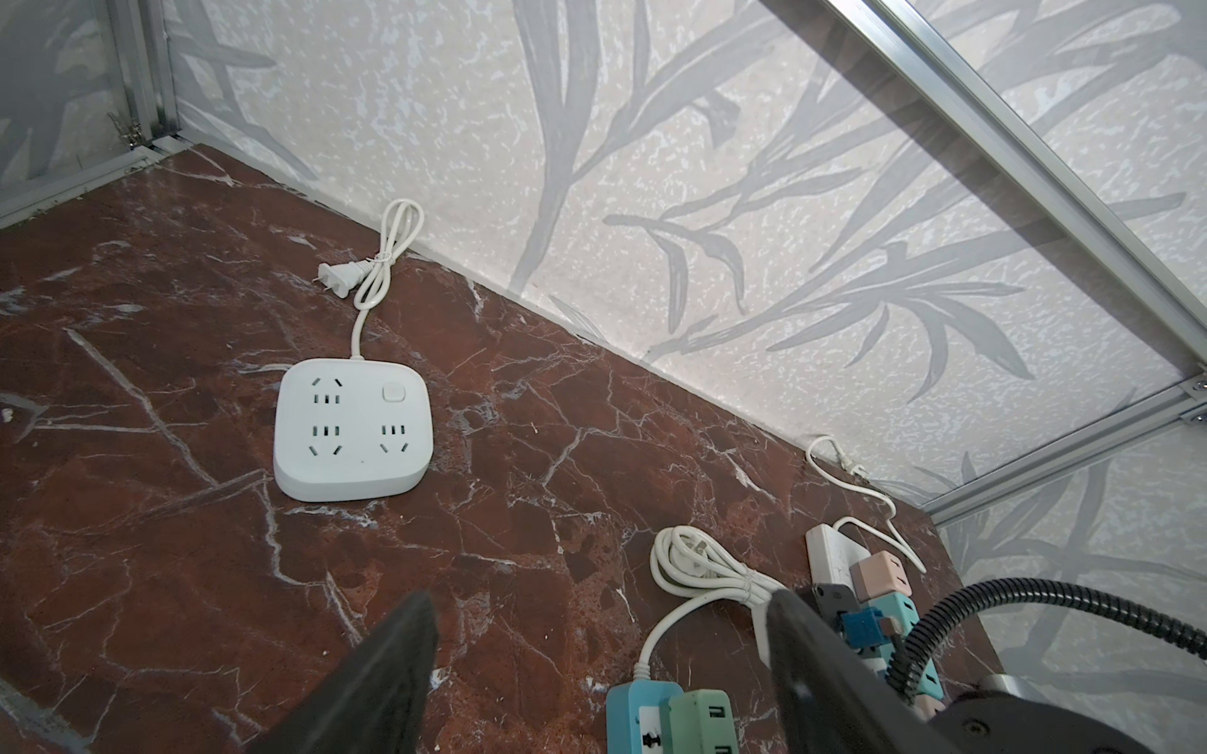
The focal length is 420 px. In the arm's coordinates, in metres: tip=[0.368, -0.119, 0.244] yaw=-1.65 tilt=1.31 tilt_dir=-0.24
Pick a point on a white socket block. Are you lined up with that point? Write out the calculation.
White socket block: at (352, 431)
Where the gripper would land if it went straight down: below the picture
Error right in the picture: about -0.083 m
Error up in the picture: about 0.158 m
Picture right, in the arm's axes = (cos(yaw), sin(yaw)) = (cos(-1.65), sin(-1.65)) = (-0.079, -0.997)
Picture up, in the arm's axes = (-sin(yaw), cos(yaw)) = (0.997, -0.079)
Move = error right * picture right + error up * picture up = -0.083 * (-0.079, -0.997) + 0.158 * (0.997, -0.079) = (0.164, 0.070) m
Target = tip + move = (0.368, -0.119) + (0.164, 0.070) = (0.532, -0.049) m
Distance to move = sqrt(0.164^2 + 0.070^2) = 0.178 m
Lined up (within 0.02 m)? 0.178 >= 0.02, so no
